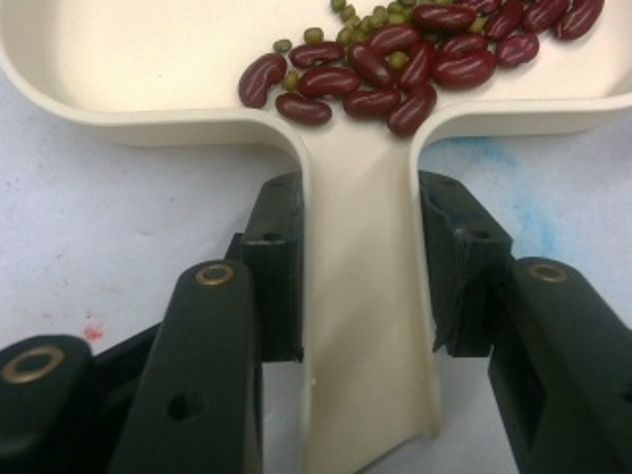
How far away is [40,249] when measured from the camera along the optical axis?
11.6cm

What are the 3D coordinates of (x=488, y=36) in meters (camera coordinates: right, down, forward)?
(0.043, -0.050, 0.105)

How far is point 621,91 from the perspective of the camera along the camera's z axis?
0.102m

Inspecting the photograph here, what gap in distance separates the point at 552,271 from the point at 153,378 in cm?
5.3

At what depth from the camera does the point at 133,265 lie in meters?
0.114

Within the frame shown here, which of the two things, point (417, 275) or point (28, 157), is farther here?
point (28, 157)

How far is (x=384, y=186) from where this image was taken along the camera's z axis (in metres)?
0.101

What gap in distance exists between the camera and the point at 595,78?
0.344 ft

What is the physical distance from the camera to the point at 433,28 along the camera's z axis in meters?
0.105

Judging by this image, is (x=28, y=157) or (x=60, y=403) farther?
(x=28, y=157)

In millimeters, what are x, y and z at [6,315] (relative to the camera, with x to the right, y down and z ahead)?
(-80, 20, 114)

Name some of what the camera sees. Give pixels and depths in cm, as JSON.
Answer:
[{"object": "beans", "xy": [366, 64], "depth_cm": 10.3}]

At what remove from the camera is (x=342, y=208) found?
3.99 inches

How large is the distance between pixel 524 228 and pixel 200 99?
0.090m

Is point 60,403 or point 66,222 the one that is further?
point 66,222

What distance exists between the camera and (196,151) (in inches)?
4.66

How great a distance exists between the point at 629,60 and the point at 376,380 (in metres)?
0.102

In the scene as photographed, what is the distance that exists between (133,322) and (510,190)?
0.103m
